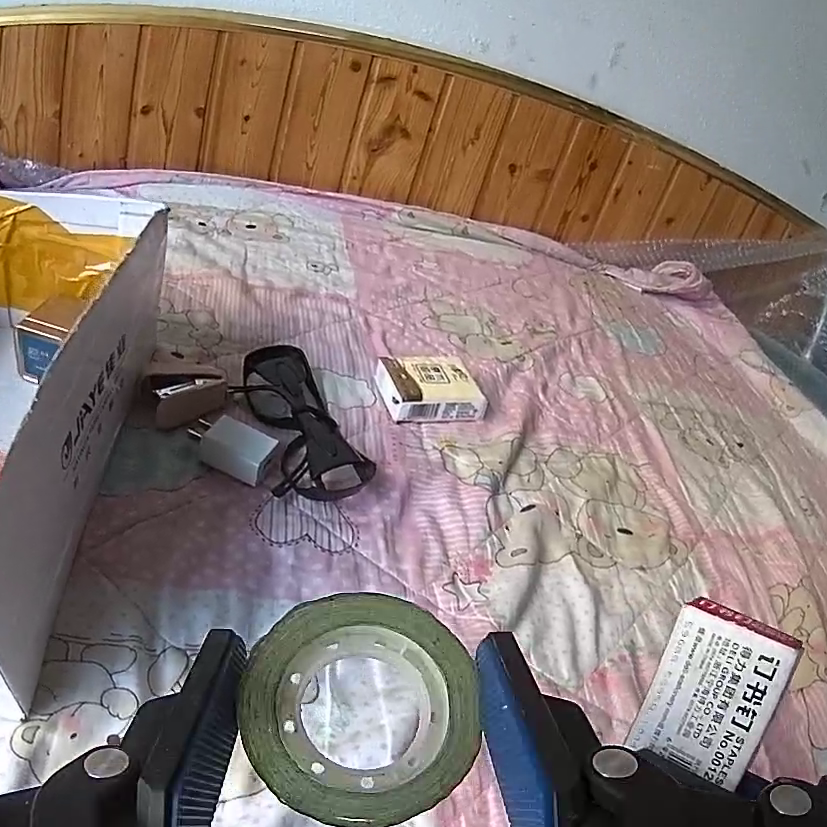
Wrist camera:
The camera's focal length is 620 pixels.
- Working rightmost-first in the camera view, which should be grasped before the other, the beige clip or the green tape roll?
a: the green tape roll b: the beige clip
- a
- When shrinking the frame from the left edge only, which survives the crop longest, the green tape roll or the beige clip?
a: the green tape roll b: the beige clip
- a
